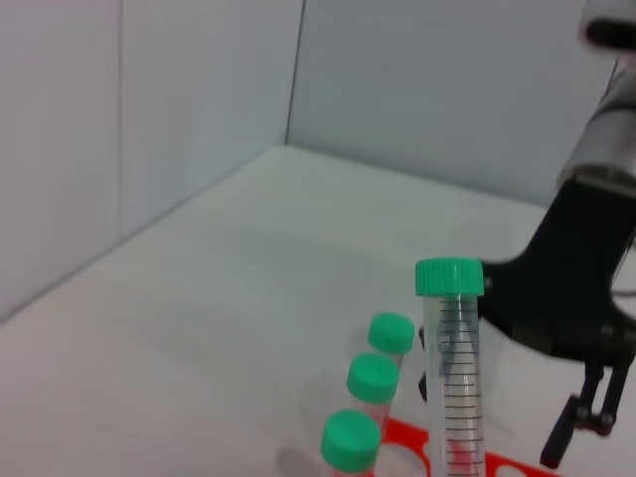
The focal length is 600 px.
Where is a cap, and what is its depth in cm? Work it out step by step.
Pixel: (350, 444)
Endpoints: (323, 433), (378, 449)
Size in pixels = sqrt((378 - 323)^2 + (449 - 433)^2) = 57 px
True size: about 2.0 cm
Distance from the camera = focal length * true size / size in pixels = 600 * 2.0 / 57 = 21.1 cm
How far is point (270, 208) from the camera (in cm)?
65.0
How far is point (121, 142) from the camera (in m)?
0.489
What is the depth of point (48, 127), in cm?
40.5
